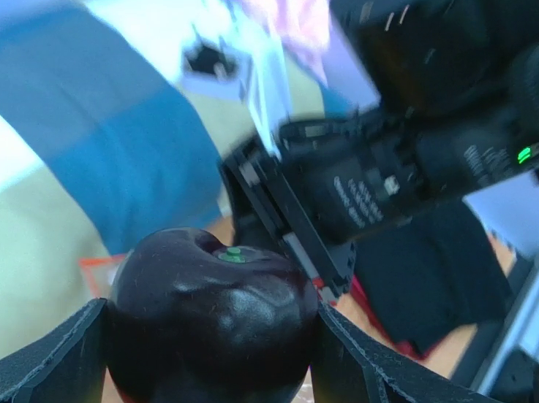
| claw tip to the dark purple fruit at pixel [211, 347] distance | 1.2 in. |
